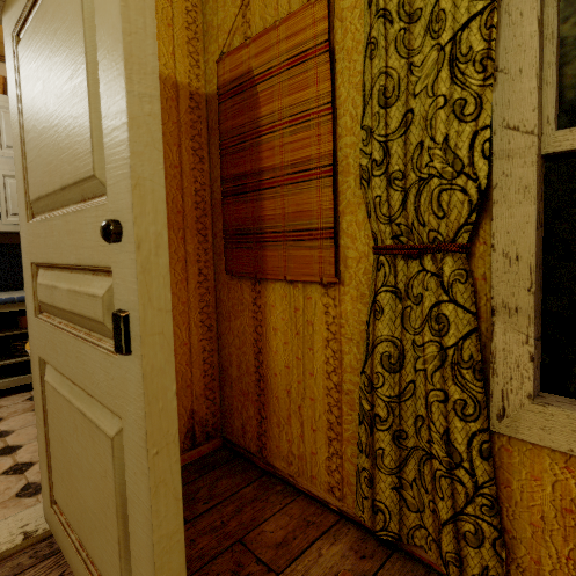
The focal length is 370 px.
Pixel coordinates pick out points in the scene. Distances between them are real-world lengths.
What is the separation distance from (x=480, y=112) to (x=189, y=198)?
1486mm

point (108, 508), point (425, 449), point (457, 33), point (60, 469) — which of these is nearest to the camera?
point (457, 33)

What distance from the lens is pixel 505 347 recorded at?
3.46 ft

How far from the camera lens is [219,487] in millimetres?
1891

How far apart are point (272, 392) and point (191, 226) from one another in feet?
3.19

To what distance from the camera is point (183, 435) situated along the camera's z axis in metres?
2.09

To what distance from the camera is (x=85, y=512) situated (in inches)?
49.0

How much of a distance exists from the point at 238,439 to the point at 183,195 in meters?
1.38

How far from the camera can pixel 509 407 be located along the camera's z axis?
42.1 inches

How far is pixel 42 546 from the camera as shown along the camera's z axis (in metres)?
1.60

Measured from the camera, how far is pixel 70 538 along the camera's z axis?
1432mm

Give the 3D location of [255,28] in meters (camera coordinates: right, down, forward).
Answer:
(-0.15, -1.22, 1.70)

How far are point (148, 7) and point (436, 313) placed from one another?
1.04 metres

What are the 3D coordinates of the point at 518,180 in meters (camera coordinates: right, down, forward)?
(0.65, -0.30, 0.98)

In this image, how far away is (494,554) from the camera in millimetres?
1075

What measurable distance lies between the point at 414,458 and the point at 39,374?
145 centimetres

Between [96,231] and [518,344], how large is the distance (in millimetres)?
1180

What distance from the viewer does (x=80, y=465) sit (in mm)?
1233

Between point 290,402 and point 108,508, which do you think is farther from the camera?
point 290,402

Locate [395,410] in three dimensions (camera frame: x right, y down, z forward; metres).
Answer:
(0.37, 0.41, 1.24)

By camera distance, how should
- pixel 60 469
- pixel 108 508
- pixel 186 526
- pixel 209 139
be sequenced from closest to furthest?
pixel 108 508
pixel 60 469
pixel 186 526
pixel 209 139

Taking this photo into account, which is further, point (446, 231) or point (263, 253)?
point (263, 253)

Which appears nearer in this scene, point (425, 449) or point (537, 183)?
point (537, 183)
